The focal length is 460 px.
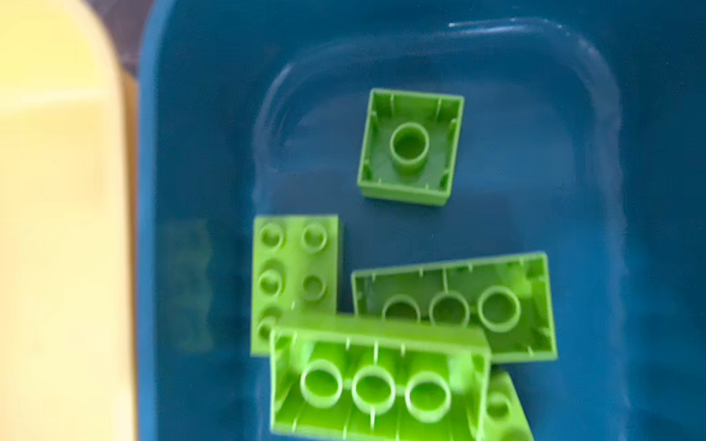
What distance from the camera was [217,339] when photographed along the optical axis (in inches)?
6.21

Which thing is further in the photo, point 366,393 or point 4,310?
point 4,310

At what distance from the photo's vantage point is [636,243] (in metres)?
0.17

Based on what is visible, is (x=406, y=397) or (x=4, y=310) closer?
(x=406, y=397)

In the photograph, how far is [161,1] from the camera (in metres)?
0.14

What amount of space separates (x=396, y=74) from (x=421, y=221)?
0.05 m

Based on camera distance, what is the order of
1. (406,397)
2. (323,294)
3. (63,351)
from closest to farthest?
(406,397) → (323,294) → (63,351)

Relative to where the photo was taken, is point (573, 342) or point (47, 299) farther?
point (47, 299)

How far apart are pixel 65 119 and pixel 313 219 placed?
12.4 centimetres

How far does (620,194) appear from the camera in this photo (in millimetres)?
173

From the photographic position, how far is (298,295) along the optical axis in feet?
0.54

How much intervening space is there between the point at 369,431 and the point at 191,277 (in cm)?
7.3

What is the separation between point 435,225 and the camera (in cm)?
18.2

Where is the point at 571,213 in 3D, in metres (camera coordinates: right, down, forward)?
(0.077, -0.001, 0.176)

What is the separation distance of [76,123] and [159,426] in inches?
5.46

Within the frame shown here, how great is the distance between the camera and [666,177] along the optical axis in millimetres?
157

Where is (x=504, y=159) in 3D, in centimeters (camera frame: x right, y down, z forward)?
(5.4, -2.0, 18.2)

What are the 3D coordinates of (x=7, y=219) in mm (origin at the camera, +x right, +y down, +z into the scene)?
(-157, 0, 200)

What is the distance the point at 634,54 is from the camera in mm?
168

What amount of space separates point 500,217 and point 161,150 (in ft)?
0.39

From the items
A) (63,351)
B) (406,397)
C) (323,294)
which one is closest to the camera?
(406,397)

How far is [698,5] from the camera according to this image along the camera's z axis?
141 millimetres

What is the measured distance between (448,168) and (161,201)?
0.301 ft
